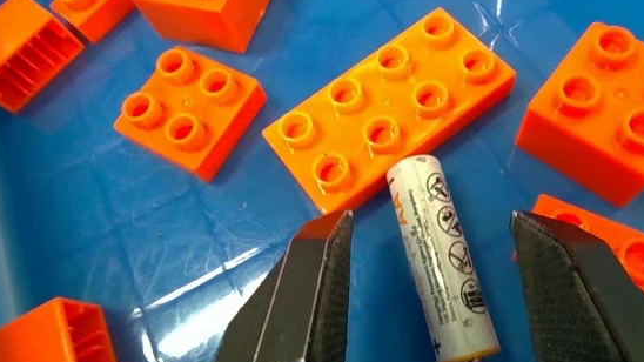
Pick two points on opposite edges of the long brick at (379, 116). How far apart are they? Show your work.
Actual size ≈ 6.3 cm
Edges: (296, 179), (481, 41)
Size in pixels = √((481 - 296)² + (179 - 41)²) = 231 px
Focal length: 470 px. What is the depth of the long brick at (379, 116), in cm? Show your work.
Depth = focal length · actual size / size in pixels = 470 · 6.3 / 231 = 12.8 cm
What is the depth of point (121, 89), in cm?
15.1
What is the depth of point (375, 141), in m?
0.121
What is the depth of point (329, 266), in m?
0.076
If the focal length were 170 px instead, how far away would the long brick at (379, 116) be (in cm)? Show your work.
Depth = focal length · actual size / size in pixels = 170 · 6.3 / 231 = 4.6 cm
